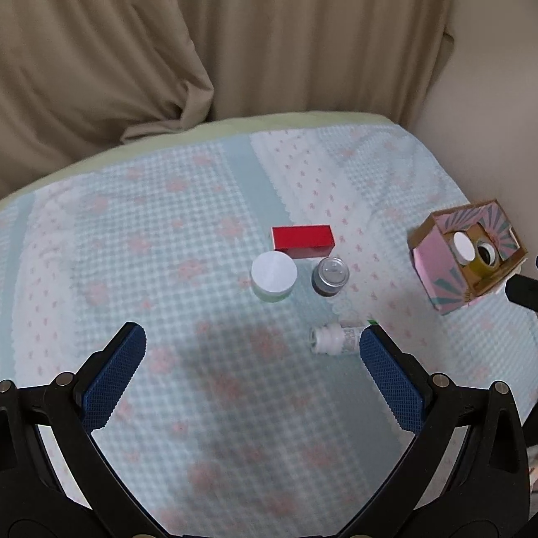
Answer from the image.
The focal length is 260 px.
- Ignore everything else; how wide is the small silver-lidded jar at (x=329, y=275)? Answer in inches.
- 2.6in.
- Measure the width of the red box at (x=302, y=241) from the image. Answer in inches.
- 2.2in.
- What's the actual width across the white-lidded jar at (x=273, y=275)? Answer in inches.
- 2.7in.
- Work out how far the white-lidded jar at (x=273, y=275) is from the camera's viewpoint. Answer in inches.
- 14.8in.
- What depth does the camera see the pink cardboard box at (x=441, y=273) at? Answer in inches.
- 14.6in.
